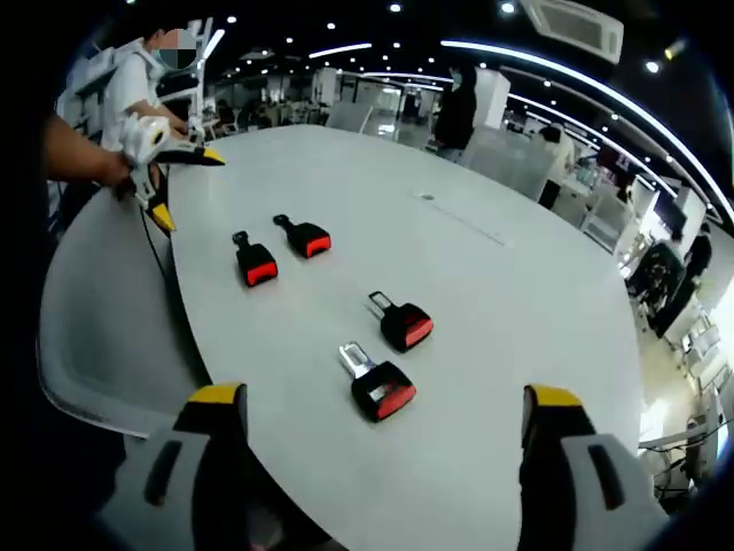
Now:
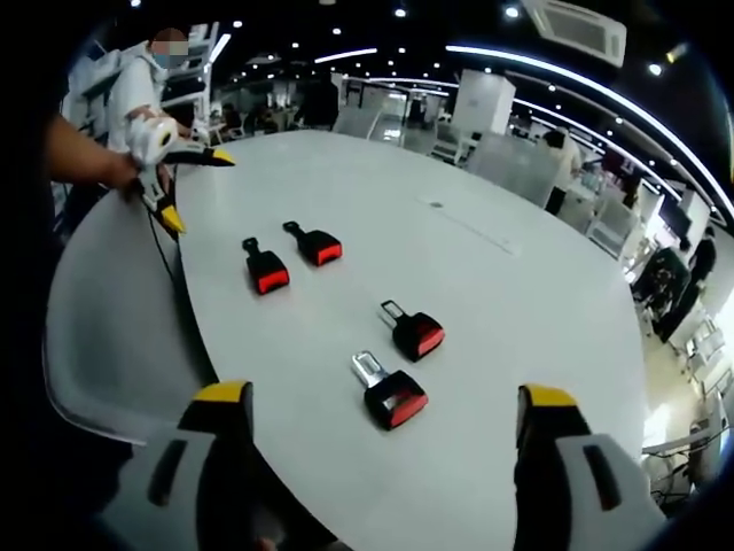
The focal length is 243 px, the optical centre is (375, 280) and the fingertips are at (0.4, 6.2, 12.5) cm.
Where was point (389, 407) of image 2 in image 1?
[376, 399]
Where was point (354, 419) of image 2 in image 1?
[342, 411]
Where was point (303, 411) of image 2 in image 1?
[291, 404]
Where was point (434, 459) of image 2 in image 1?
[423, 452]
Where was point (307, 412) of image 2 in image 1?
[295, 405]
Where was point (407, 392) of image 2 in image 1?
[394, 383]
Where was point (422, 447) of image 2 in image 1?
[412, 439]
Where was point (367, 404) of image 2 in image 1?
[354, 396]
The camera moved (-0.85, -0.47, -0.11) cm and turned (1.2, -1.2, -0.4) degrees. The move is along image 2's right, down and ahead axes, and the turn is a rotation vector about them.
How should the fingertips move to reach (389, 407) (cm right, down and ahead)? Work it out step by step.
Same point in image 1: (376, 399)
Lens distortion: small
Without the rotation = (376, 399) rotated by (-1.2, 1.2, 0.4) degrees = (380, 405)
Shift in x = 380 − 389 = -9 px, too small to triangulate
Depth by eye ≈ 19.5 cm
Right of the camera ≈ 1.3 cm
Down from the camera ≈ 11.3 cm
From the fingertips = (right, down, depth) − fingertips = (1.3, 11.3, 19.5) − (0.4, 6.2, 12.5) = (0.9, 5.1, 7.0) cm
Between the fingers? no
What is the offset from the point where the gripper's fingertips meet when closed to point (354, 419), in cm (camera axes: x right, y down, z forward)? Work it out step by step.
Same point in image 1: (342, 411)
Lens distortion: too large to triangulate
Depth by eye ≈ 20.6 cm
Right of the camera ≈ -2.0 cm
Down from the camera ≈ 13.3 cm
From the fingertips = (right, down, depth) − fingertips = (-2.0, 13.3, 20.6) − (0.4, 6.2, 12.5) = (-2.4, 7.1, 8.1) cm
Between the fingers? no
